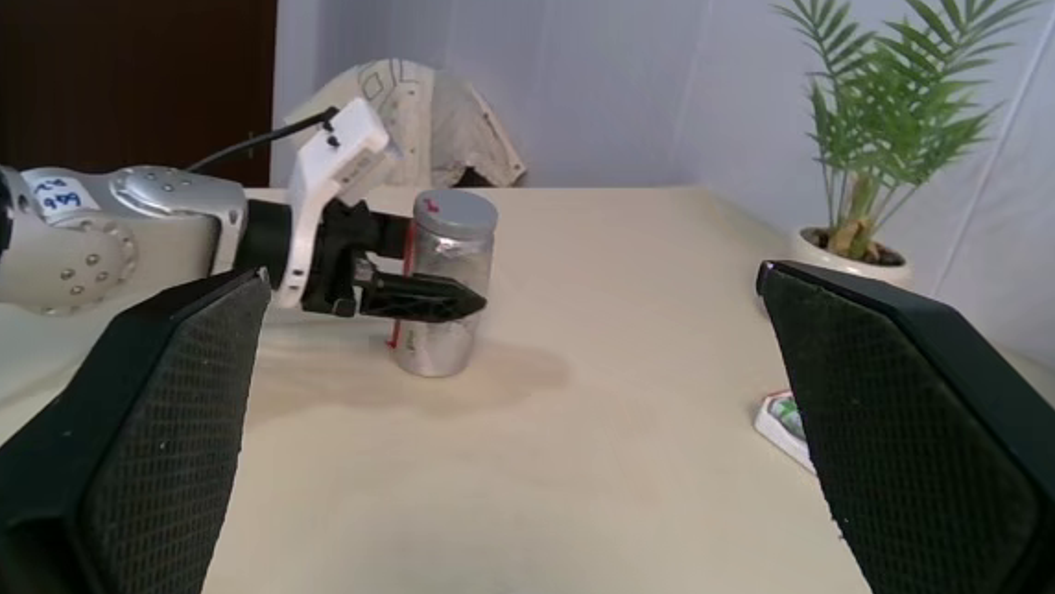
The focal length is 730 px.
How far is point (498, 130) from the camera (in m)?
1.384
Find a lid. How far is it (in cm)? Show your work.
Pixel: (449, 213)
Edges: (414, 207), (497, 221)
Span in pixels = √((497 - 414)² + (221 - 207)²) = 84 px
True span ≈ 5.0 cm
Depth = focal length × true span / span in pixels = 730 × 5.0 / 84 = 43.5 cm
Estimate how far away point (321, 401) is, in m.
0.420
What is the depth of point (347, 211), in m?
0.379
